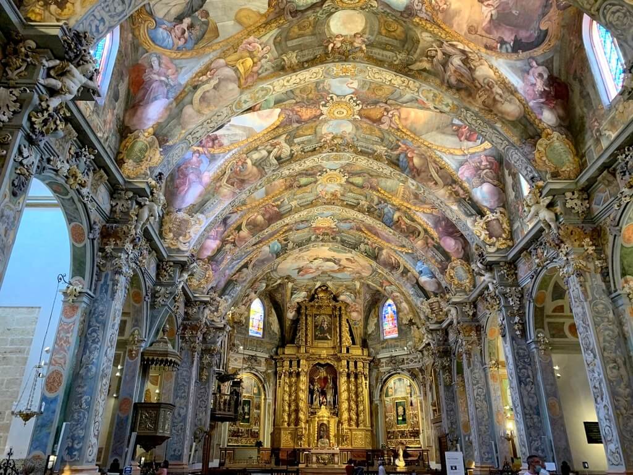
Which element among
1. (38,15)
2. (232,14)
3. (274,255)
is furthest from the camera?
(274,255)

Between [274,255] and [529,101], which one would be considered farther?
[274,255]

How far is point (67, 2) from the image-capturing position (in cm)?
769

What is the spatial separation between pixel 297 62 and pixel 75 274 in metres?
7.86

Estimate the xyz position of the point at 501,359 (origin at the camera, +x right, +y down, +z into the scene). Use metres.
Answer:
(6.80, 4.48, 17.62)

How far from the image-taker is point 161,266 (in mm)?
14719

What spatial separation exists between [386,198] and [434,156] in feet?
13.5

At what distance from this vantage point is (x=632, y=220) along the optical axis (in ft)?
32.5

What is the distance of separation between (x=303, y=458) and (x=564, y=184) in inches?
843

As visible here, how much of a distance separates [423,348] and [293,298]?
419 inches

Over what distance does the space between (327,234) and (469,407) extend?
1087cm

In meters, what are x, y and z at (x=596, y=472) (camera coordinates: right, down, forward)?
(7.31, 6.15, 12.55)

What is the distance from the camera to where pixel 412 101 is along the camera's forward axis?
14.4 m

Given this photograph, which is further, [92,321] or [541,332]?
[541,332]

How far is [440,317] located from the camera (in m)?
22.2

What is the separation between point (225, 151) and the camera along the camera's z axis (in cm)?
1581

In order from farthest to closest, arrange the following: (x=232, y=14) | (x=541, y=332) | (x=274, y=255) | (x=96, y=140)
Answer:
(x=274, y=255) → (x=541, y=332) → (x=232, y=14) → (x=96, y=140)

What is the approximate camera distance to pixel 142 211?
11.4m

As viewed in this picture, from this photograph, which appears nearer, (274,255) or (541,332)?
(541,332)

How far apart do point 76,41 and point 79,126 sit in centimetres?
185

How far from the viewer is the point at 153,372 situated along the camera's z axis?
15.1 meters

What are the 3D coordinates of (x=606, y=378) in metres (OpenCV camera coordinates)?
(5.86, 2.86, 9.71)

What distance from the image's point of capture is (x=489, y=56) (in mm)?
11758
